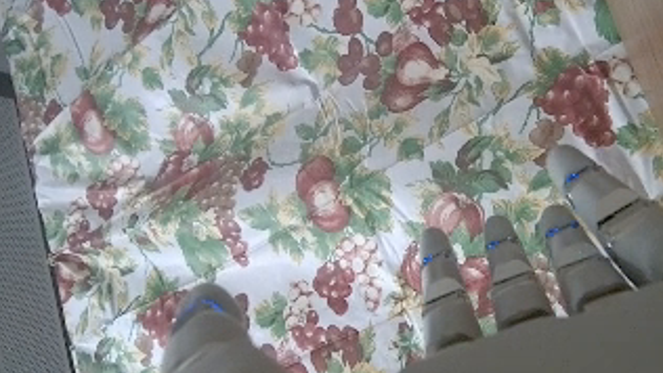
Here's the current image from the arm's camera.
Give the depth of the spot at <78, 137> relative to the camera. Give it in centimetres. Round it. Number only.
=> 78
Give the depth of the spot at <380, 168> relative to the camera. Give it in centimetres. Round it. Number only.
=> 55
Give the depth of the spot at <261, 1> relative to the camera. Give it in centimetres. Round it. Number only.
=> 67
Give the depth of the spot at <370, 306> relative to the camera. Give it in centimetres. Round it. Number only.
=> 57
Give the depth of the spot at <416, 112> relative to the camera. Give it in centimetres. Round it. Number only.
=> 55
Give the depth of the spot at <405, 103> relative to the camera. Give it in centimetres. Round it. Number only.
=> 57
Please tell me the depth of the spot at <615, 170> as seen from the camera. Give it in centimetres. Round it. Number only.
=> 44
